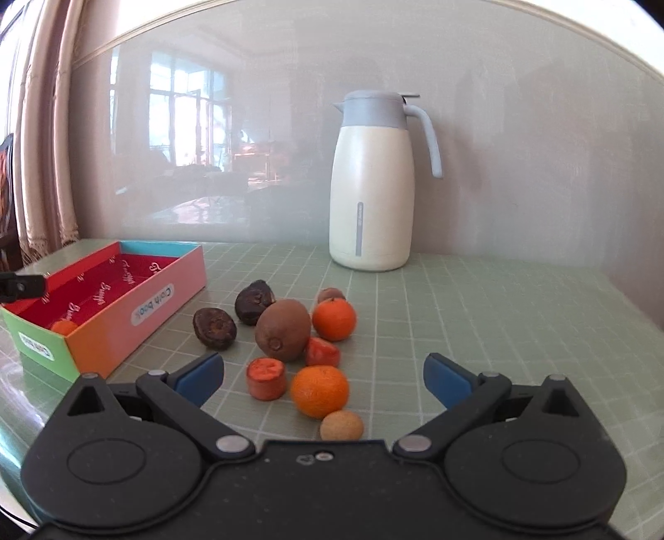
Could you estimate how far pixel (172, 101) is from the camera?
=> about 51.8 cm
Estimate how far the desk near (477, 315) lies from the box near (166, 299) in the physical scene.
=> about 35.2 cm
In three-dimensional space, how far apart are the jug near (371, 182) and pixel (263, 276)?
=> about 19.9 cm
Distance of the jug near (371, 182) from the lens?
=> about 40.1 cm
If you measured from the camera, how much farther would the desk near (477, 315) be than pixel (129, 366)?
=> about 9.2 cm
From this vantage point, how far off is the box near (166, 299)?
=> about 30.6 cm
What is the distance between the camera and pixel (454, 81)?
=> about 42.3 cm
Is pixel (435, 294) nearer to the camera than pixel (194, 191), or the other way round?
=> pixel (435, 294)
